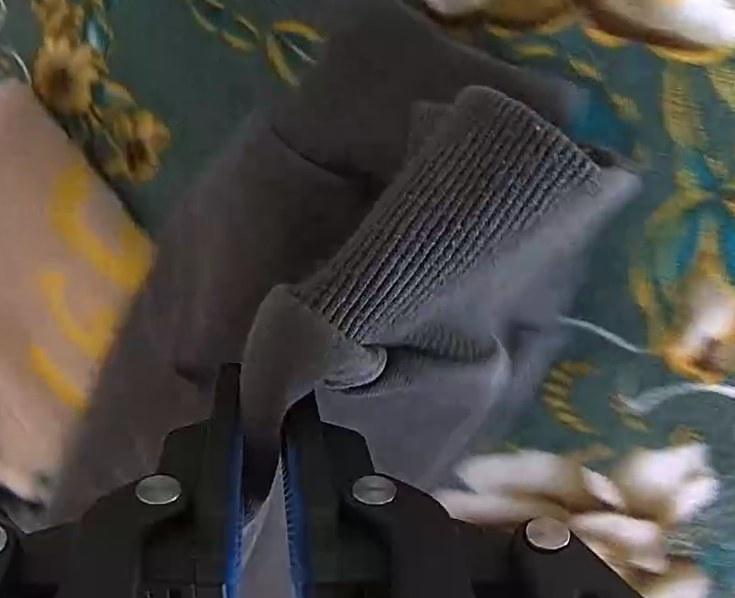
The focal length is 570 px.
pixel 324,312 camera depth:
102 millimeters
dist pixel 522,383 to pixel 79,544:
171 millimeters
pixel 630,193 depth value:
168 millimeters
